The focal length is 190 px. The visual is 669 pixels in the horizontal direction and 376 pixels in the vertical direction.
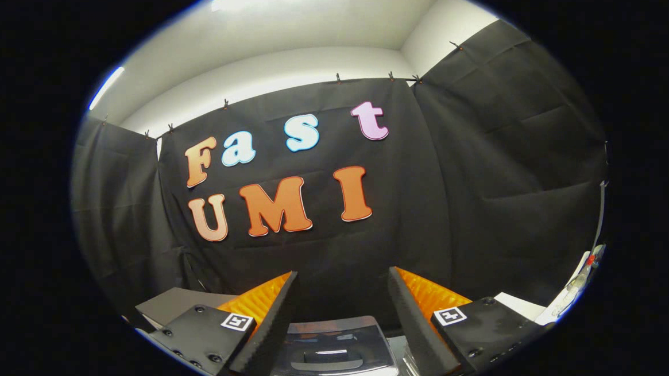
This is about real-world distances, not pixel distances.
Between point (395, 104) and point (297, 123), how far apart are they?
678 millimetres

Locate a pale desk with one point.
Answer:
(521,305)

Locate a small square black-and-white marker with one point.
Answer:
(237, 321)

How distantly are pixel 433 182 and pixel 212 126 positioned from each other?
1.56 meters

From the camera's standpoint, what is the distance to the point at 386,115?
1.09 m

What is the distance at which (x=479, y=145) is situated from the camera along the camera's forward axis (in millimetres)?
770

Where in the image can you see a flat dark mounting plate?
(199, 334)

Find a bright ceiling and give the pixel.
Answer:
[314, 12]

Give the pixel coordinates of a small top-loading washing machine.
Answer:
(334, 360)

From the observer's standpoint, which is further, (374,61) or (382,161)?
(374,61)

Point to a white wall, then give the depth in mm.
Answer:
(291, 70), 1201 mm

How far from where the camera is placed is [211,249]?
945 mm

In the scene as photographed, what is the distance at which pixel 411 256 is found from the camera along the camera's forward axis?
0.97 meters

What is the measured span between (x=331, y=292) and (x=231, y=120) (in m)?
1.43

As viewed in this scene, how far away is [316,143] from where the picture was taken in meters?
1.03

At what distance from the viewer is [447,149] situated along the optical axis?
98.6 cm

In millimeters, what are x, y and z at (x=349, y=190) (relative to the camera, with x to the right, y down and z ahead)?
(81, 18, 1007)

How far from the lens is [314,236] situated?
974 mm

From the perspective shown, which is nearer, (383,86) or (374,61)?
(383,86)

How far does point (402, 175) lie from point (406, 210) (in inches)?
9.29

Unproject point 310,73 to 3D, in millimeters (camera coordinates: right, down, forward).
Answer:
(-204, -1052, 1197)

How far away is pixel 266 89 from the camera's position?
114.9 cm

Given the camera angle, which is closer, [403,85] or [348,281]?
[348,281]
